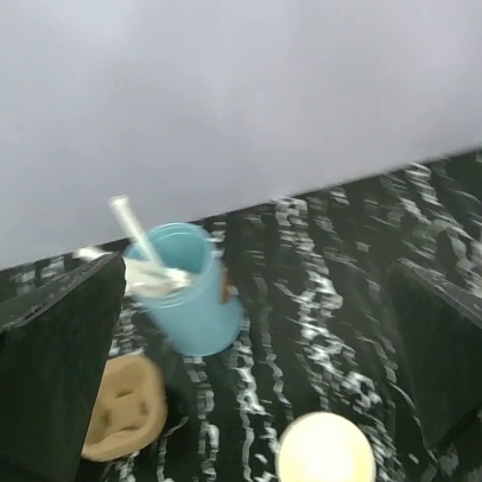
Operator: In this wrist-cam shot, is the light-blue cup located at (200, 324) right of the fingers? Answer in JSON.
Robot: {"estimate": false}
Operator: Ignoring left-right and up-down, how far ahead of the fingers along the gripper's axis is the light-blue cup located at (200, 324) in inches? No need to be exact. Answer in JSON.
Robot: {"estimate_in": 7}
